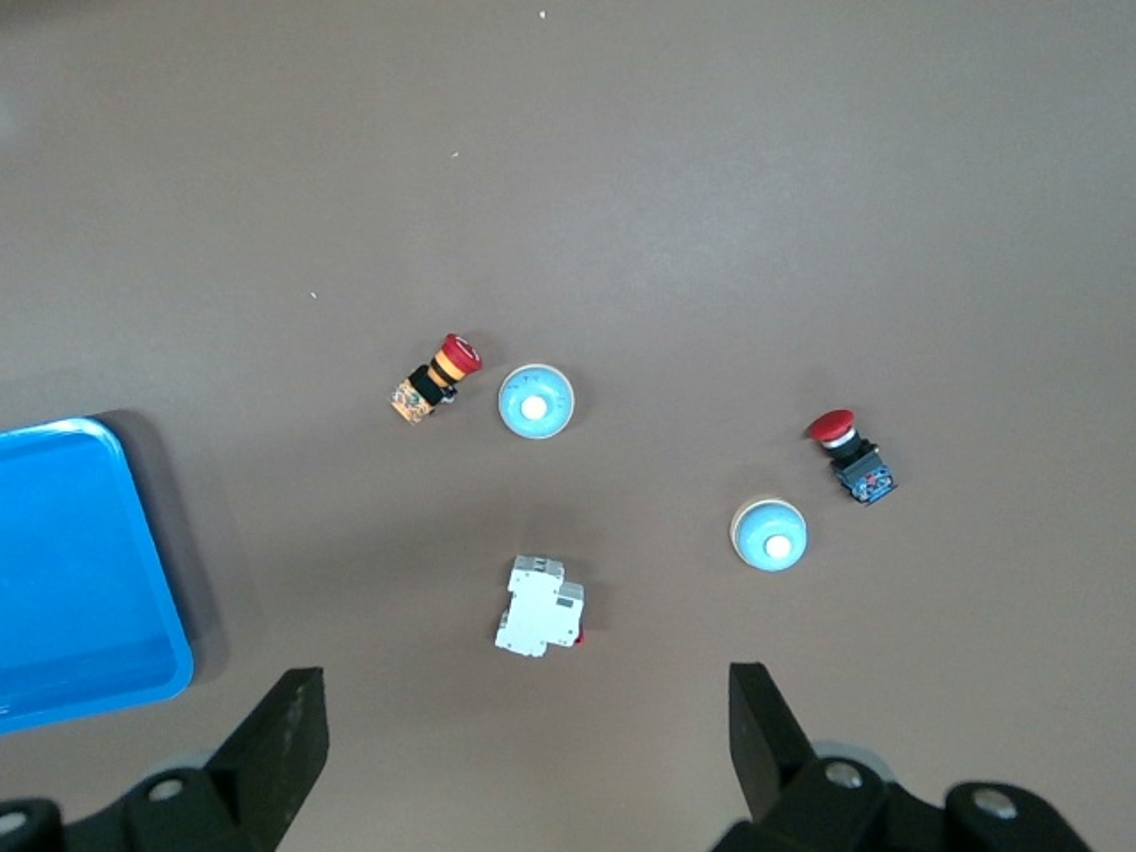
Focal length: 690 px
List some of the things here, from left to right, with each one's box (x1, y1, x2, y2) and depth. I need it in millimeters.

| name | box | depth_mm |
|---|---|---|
| blue plastic tray | [0, 419, 193, 733] | 632 |
| small toy figure | [390, 334, 481, 422] | 564 |
| small toy figure | [495, 556, 584, 657] | 587 |
| blue round lid | [499, 364, 575, 440] | 553 |
| blue round lid | [731, 501, 808, 572] | 574 |
| small toy figure | [809, 410, 895, 506] | 566 |

